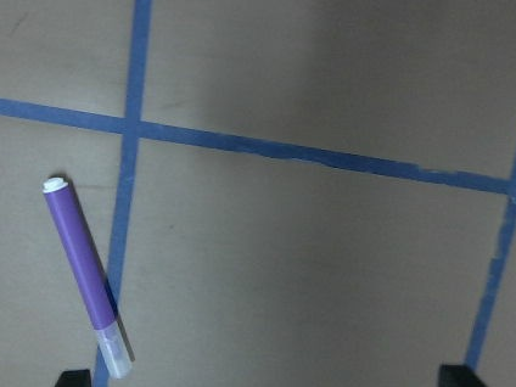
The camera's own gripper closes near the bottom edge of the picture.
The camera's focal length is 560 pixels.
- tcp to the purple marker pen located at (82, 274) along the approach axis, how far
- Estimated 7.2 inches.
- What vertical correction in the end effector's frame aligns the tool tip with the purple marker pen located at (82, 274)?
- You'd move 0.9 inches down.
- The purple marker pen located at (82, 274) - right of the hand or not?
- No.
